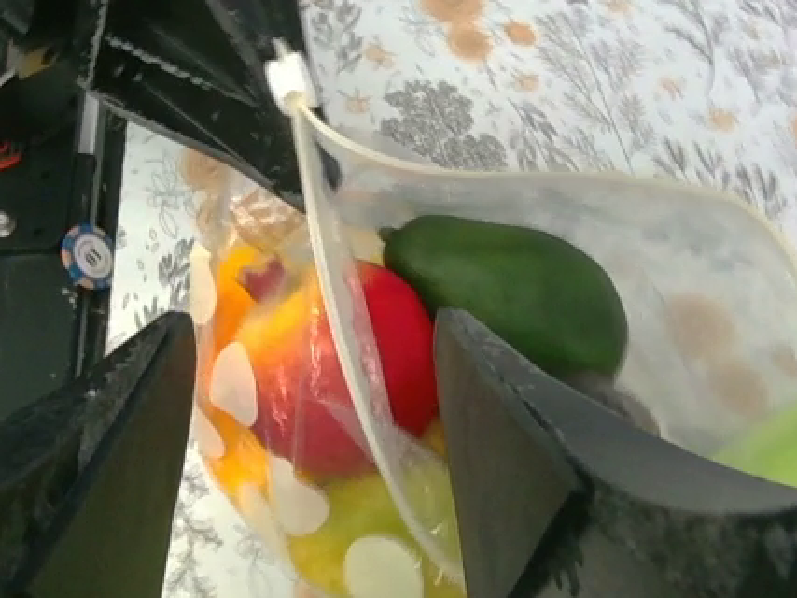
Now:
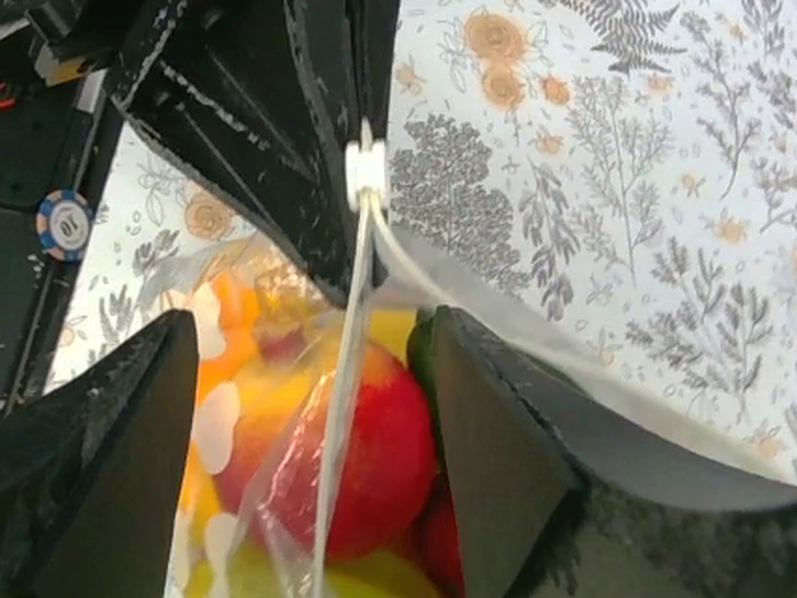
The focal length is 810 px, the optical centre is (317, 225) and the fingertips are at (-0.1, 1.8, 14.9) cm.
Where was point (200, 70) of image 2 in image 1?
[141, 37]
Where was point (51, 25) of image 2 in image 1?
[11, 27]
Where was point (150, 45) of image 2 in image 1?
[94, 24]
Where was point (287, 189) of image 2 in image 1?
[239, 122]
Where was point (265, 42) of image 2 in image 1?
[188, 0]
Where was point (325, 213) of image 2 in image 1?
[272, 130]
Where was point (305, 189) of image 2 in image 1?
[251, 115]
